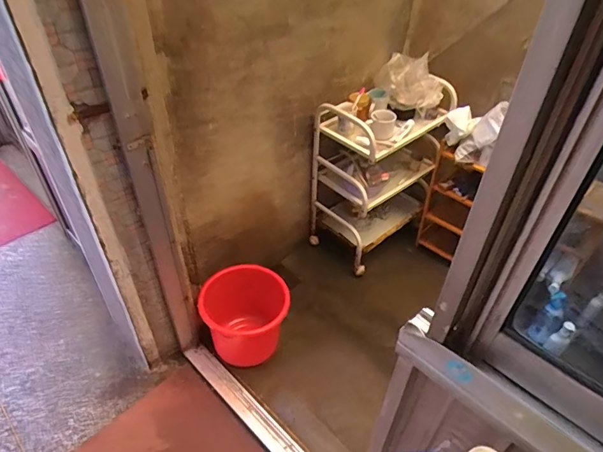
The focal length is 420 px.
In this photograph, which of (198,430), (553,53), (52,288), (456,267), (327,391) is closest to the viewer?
(553,53)

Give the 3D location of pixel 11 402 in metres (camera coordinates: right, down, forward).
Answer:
(-1.030, 0.629, 1.482)

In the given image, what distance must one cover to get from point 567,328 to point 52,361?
202.5 cm

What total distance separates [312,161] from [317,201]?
0.789 feet

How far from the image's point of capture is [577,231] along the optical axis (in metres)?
1.593

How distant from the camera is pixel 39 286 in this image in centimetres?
187.9

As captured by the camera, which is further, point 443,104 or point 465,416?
point 443,104

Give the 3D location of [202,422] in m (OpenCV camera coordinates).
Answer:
(-0.353, 0.701, 1.486)

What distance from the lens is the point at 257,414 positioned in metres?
1.486

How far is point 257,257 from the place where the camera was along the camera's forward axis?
6.588 ft

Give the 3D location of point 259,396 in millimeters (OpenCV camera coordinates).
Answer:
(-157, 636, 1548)

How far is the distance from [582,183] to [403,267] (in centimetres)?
173.0

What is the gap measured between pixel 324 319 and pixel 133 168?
1.200 meters

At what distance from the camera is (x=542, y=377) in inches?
20.54

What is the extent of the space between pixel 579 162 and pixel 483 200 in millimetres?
83

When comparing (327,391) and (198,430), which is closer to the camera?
(198,430)

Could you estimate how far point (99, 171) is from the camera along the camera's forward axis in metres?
1.031

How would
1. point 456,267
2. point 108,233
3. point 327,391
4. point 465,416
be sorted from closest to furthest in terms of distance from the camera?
1. point 456,267
2. point 465,416
3. point 108,233
4. point 327,391

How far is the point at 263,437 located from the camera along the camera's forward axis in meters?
1.448

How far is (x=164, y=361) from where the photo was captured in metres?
1.632

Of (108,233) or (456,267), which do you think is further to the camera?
(108,233)

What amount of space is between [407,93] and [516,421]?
1.458 metres

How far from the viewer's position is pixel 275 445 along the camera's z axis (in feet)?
4.698
